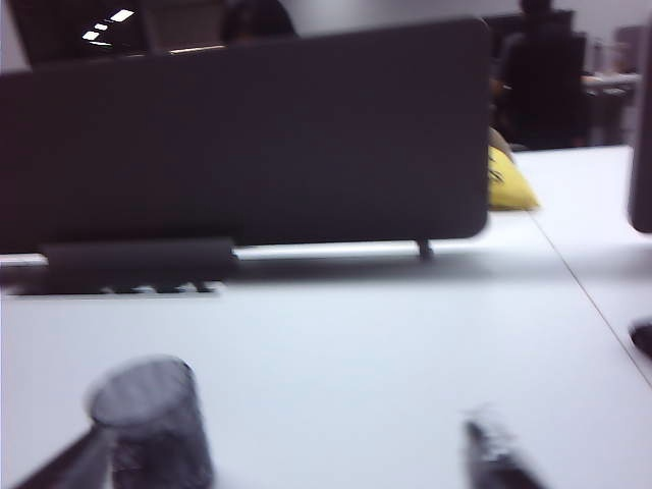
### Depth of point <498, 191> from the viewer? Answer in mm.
931

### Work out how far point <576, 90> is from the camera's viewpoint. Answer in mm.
2740

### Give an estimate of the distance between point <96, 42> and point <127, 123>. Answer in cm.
462.0

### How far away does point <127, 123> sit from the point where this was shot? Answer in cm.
75.3

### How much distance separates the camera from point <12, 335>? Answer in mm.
641

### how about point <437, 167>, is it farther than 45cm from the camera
Yep

